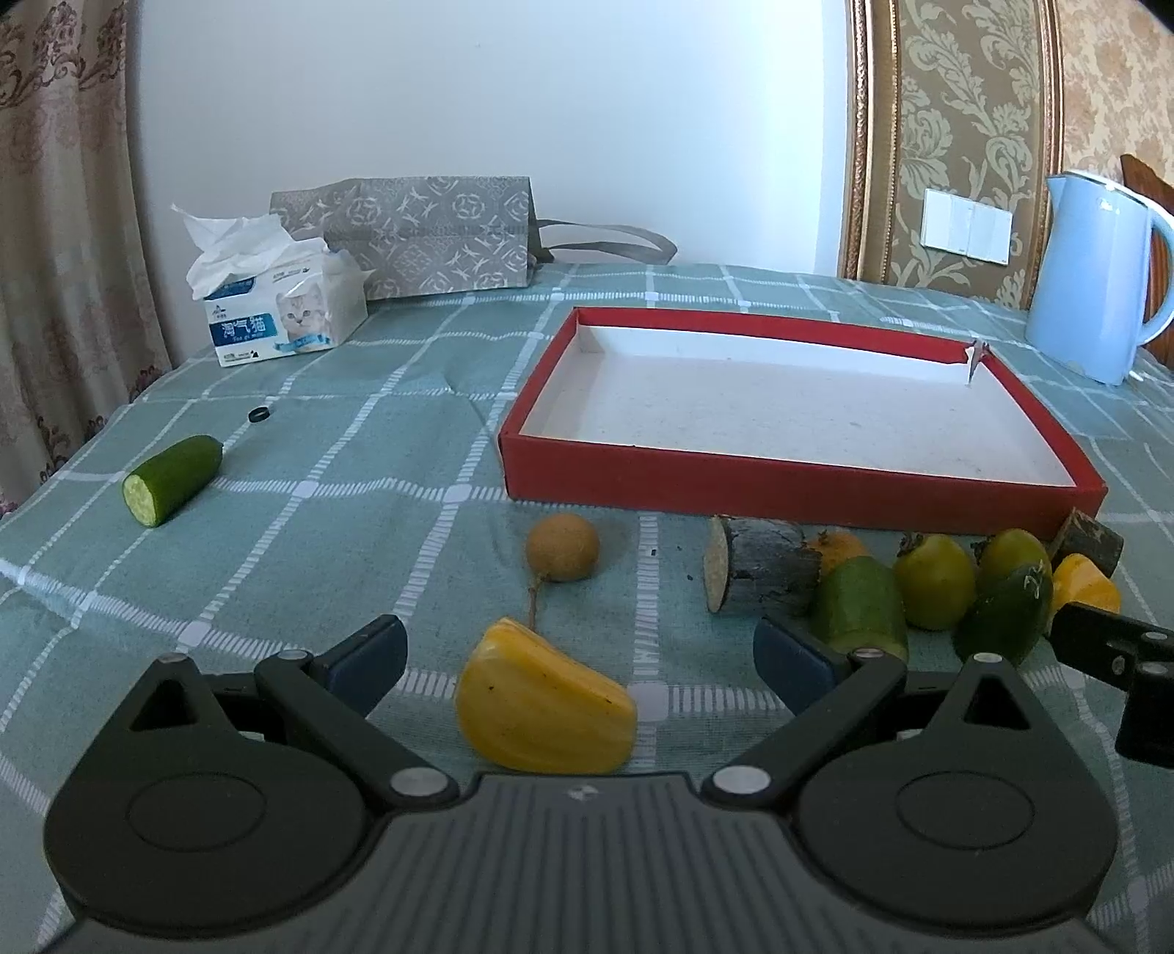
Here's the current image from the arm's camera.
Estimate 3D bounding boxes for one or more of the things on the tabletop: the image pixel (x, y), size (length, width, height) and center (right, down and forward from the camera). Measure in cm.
1. wood log piece: [748, 564], [3.8, 2.3, 3.2], [6.0, 3.6, 18.4] cm

